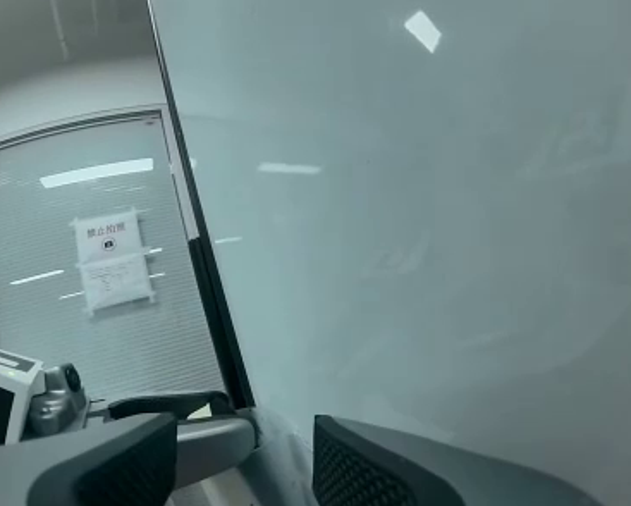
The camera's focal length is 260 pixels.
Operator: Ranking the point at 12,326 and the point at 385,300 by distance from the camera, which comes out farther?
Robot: The point at 12,326.
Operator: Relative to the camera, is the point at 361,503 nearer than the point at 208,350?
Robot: Yes.
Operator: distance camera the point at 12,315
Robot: 64.4 centimeters.
